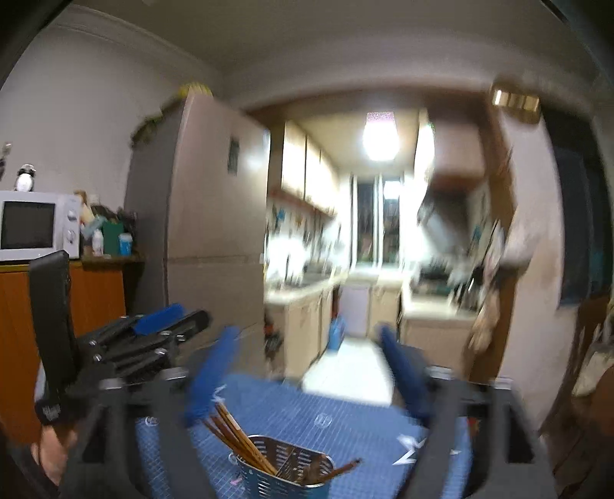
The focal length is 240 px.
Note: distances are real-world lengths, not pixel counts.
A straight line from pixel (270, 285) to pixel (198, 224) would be 1428mm long.
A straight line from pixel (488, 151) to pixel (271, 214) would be 2040mm long.
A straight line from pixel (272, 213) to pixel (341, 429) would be 2211mm long.
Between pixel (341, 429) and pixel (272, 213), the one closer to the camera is pixel (341, 429).
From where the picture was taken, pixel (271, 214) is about 2415mm away.
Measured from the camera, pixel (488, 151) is 950mm away.
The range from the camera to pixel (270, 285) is 2202mm.
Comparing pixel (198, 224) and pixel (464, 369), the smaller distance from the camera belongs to pixel (198, 224).
